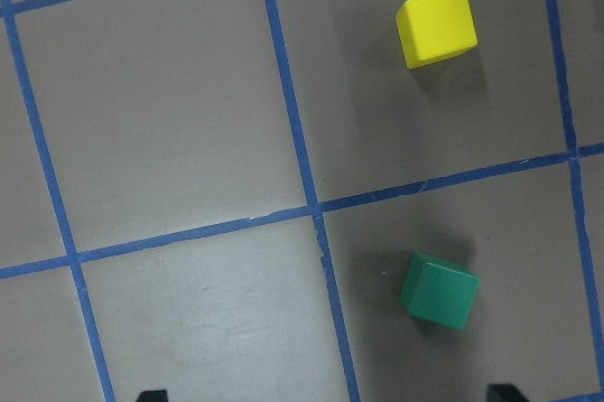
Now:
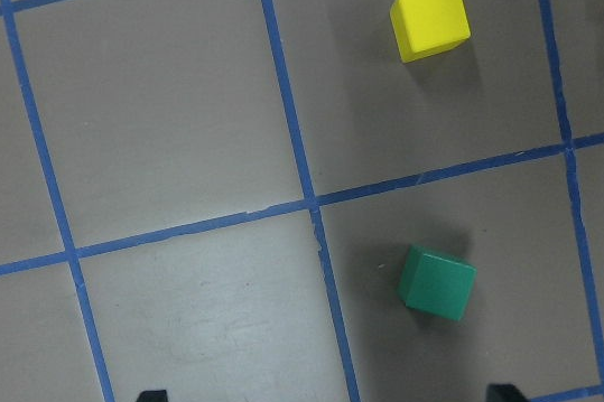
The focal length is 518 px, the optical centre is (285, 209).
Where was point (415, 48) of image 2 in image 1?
[421, 56]
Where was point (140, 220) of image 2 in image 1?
[142, 224]
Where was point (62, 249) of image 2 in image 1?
[63, 253]
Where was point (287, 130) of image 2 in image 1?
[291, 136]
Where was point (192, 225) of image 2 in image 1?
[194, 230]
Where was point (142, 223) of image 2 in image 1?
[144, 228]
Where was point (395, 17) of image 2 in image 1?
[401, 23]
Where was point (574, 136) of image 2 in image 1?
[579, 144]
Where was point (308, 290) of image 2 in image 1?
[310, 296]
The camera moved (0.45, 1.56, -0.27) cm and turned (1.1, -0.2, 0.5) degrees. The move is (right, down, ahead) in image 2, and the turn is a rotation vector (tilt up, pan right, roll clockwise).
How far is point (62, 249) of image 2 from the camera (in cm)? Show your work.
In image 1: (63, 253)
Lens distortion: small
With the camera's turn undone = (63, 253) rotated by (-1.1, 0.2, -0.5) degrees = (65, 265)
Disparity in y = 265 - 249 = 16 px
Pixels from centre = 265 - 209 = 56 px
Depth = (focal length * move down - pixels from centre * move ahead) / disparity = (518 * 1.56 - 56 * (-0.27)) / 16 = (808.08 - (-15.12)) / 16 = 823.2 / 16 = 51.5 cm
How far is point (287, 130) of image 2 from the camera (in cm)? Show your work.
In image 1: (291, 136)
Lens distortion: small
With the camera's turn undone = (291, 136) rotated by (-1.1, 0.2, -0.5) degrees = (292, 146)
Disparity in y = 146 - 130 = 16 px
Pixels from centre = 146 - 209 = -63 px
Depth = (focal length * move down - pixels from centre * move ahead) / disparity = (518 * 1.56 - (-63) * (-0.27)) / 16 = (808.08 - 17.01) / 16 = 791.07 / 16 = 49.4 cm
